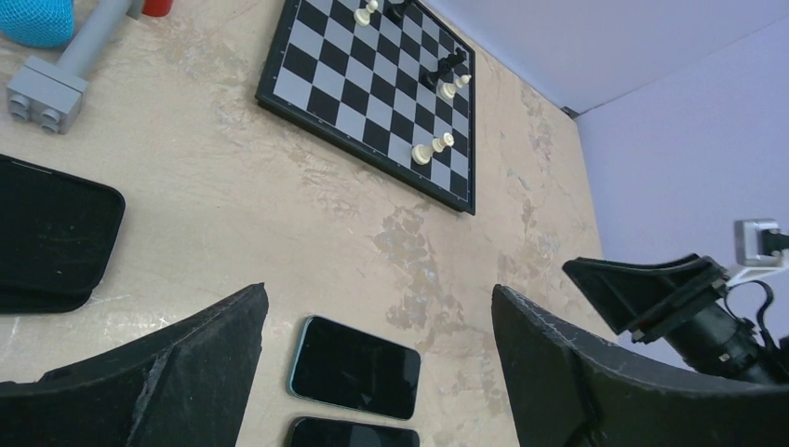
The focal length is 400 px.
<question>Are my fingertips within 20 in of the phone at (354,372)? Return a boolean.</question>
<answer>true</answer>
